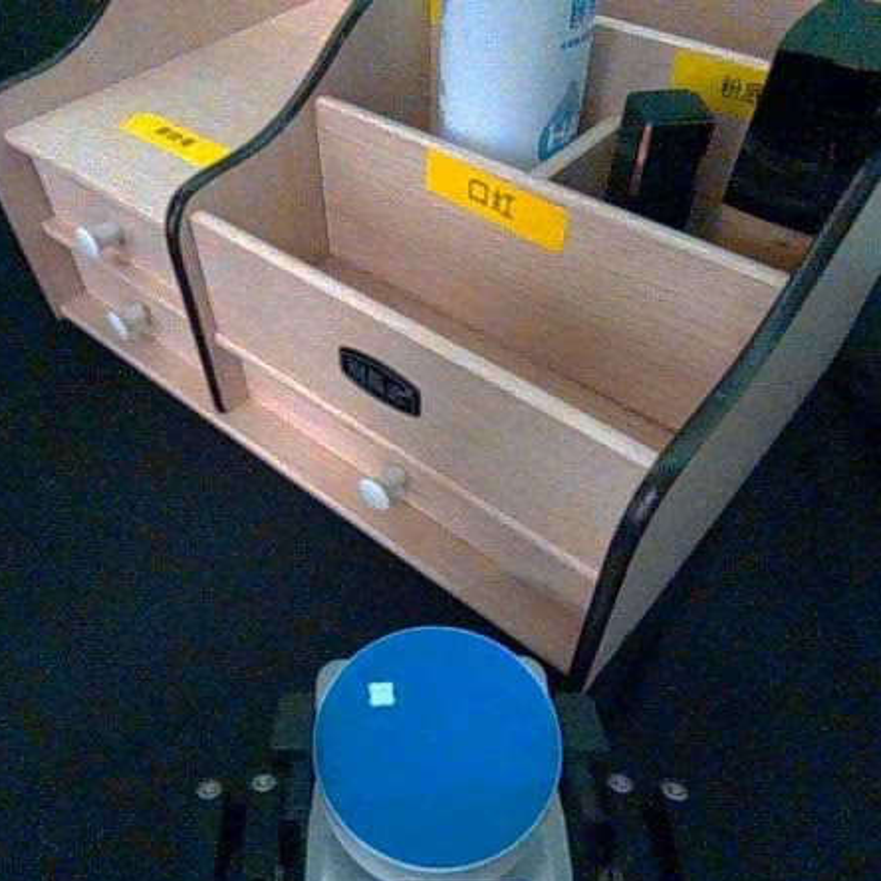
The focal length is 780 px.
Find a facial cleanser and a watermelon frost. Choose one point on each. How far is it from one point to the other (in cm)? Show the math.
Facial cleanser: pixel (508, 68), depth ≈ 21.5 cm
Watermelon frost: pixel (439, 741), depth ≈ 14.3 cm
Offset across the image ≈ 16.3 cm
Depth offset = 21.5 - 14.3 = 7.2 cm
Total distance = √(offset across the image² + depth offset²) = √(16.3² + 7.2²) = 17.8 cm
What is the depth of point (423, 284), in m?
0.270
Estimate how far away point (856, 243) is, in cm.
19.2
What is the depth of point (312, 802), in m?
0.136
